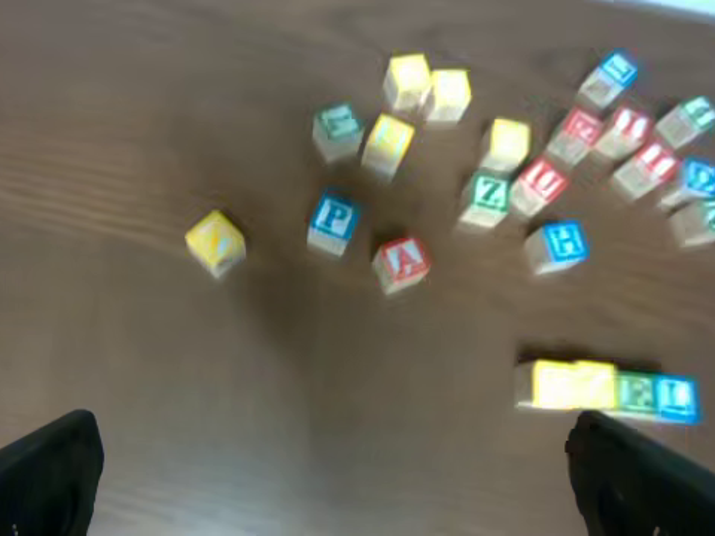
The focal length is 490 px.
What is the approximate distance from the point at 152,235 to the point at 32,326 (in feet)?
0.339

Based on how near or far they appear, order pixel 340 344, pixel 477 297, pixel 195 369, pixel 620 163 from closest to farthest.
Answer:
pixel 195 369 → pixel 340 344 → pixel 477 297 → pixel 620 163

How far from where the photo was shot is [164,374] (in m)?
0.329

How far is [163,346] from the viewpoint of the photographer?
335mm

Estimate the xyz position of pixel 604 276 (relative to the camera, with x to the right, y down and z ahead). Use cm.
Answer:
(20.2, 0.7, 40.7)

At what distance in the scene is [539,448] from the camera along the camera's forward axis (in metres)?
0.356

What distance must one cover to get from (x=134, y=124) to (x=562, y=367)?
1.234ft

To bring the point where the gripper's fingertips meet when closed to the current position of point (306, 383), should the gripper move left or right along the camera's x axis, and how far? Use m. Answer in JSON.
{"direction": "left", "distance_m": 0.031}

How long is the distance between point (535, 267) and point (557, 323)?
0.156 feet

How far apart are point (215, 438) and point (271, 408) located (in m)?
0.042

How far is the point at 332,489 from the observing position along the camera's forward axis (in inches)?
12.79

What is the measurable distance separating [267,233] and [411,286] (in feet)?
0.391

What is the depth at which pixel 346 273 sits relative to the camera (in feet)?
1.224

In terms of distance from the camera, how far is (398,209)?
0.397m

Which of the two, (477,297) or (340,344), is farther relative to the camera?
(477,297)

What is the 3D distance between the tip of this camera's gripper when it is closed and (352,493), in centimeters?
26.0

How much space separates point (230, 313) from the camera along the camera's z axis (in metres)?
0.350

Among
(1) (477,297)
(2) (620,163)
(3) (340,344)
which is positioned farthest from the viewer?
(2) (620,163)

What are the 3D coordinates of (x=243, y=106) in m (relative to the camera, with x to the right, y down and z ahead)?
(-0.097, -0.137, 0.404)

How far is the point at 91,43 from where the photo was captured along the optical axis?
0.402 m

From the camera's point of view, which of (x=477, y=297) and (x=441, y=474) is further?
(x=477, y=297)

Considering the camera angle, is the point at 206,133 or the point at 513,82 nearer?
the point at 206,133

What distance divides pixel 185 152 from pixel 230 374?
181 millimetres

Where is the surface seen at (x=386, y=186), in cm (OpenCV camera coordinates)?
(2.3, -6.7, 40.2)

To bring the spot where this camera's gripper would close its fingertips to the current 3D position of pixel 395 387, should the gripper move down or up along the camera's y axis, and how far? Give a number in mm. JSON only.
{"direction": "down", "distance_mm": 53}

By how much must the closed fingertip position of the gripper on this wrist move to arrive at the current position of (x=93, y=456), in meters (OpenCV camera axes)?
(-0.046, 0.004, -0.002)

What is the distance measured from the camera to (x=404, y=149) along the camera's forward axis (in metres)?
0.380
